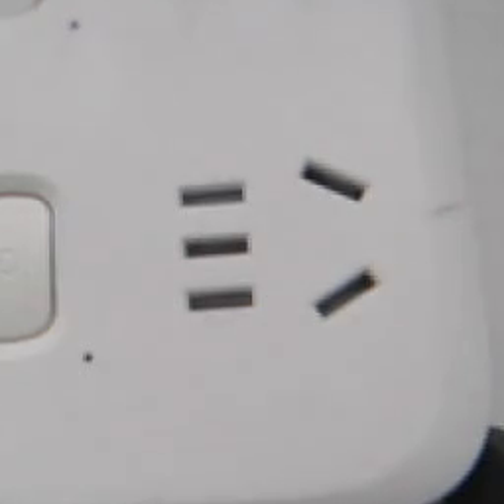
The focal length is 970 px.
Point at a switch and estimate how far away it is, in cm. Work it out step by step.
Pixel: (4, 229)
Opposite edges: (5, 195), (5, 341)
Size in pixels = 341 - 195 = 146 px
True size ≈ 1.6 cm
Depth = focal length × true size / size in pixels = 970 × 1.6 / 146 = 10.6 cm
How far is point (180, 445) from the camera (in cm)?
9.7
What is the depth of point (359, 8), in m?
0.11
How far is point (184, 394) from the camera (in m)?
0.10
